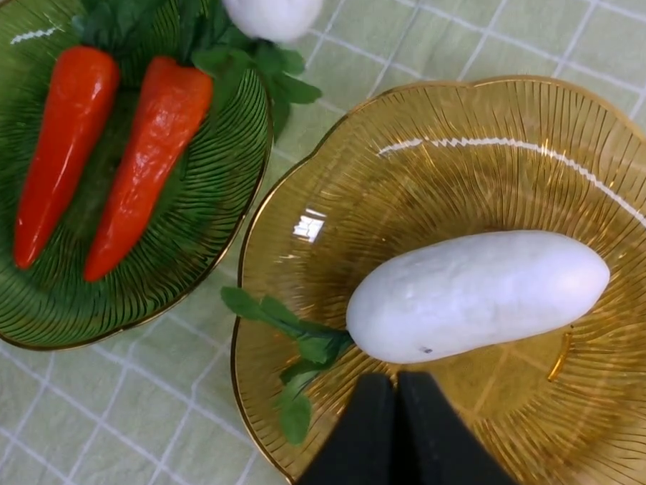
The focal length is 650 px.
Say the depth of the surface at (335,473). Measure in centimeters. 8.1 cm from the camera.
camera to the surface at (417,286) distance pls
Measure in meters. I'd estimate 0.304 m.
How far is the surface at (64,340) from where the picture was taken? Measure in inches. Estimated at 15.0 in.
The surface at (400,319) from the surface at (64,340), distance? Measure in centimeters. Just about 19.9 cm.
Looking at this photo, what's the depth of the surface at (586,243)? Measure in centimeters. It's roughly 33.3 cm from the lens.
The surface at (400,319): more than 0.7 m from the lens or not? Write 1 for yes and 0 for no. 0
